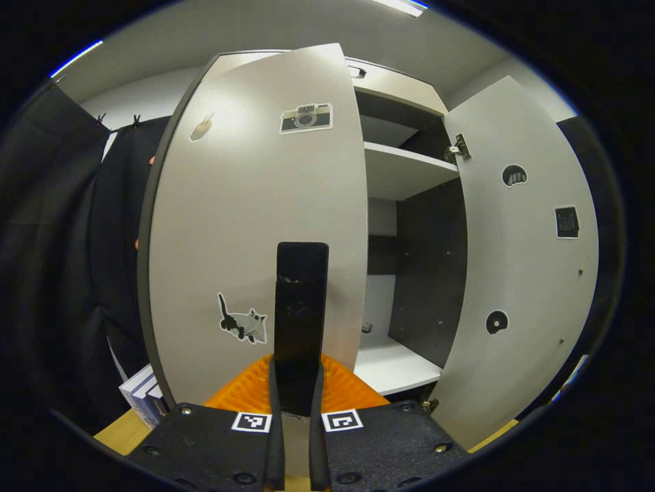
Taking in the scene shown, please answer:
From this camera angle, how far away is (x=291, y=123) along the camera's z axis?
16.7 centimetres

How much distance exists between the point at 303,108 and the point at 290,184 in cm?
9.4

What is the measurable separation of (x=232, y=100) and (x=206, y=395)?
0.354 metres

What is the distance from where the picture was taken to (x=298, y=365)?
4.83 inches

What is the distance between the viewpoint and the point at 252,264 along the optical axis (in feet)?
0.528

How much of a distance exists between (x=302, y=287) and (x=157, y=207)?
0.163 m

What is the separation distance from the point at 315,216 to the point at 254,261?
0.062m

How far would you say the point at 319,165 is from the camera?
16.6 centimetres

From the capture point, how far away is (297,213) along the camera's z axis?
0.164 m

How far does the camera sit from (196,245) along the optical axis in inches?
6.26

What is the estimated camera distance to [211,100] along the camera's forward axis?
165 mm

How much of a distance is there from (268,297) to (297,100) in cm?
21.2

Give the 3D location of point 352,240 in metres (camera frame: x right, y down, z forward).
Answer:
(0.019, -0.004, 0.163)

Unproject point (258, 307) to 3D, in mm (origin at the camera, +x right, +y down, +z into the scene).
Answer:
(-53, 56, 159)

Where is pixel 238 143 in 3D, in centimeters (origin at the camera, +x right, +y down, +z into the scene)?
(-7.5, -10.4, 16.1)

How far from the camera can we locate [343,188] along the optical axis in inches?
6.53

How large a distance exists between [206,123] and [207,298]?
0.643 ft

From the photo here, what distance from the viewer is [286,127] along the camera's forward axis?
166mm
